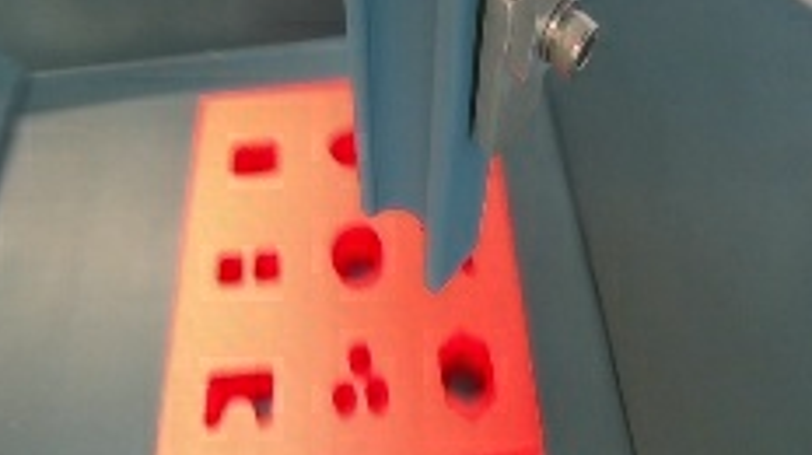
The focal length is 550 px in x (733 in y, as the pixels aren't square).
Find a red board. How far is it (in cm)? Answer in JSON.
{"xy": [313, 362], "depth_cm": 34.6}
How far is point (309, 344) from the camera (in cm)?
35.1
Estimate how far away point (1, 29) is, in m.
0.487
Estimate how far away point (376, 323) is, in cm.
35.7
